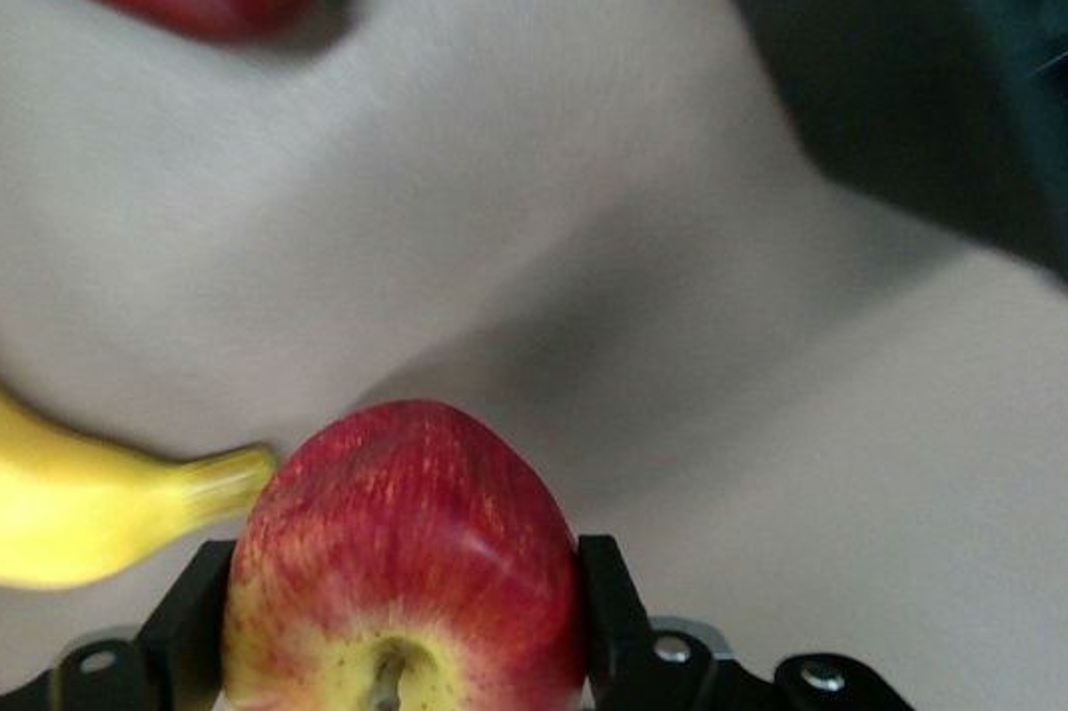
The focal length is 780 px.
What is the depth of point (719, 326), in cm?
22.1
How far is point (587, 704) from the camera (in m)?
0.15
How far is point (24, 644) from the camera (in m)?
0.23
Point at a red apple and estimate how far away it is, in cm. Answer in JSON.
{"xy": [406, 598], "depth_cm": 13.1}
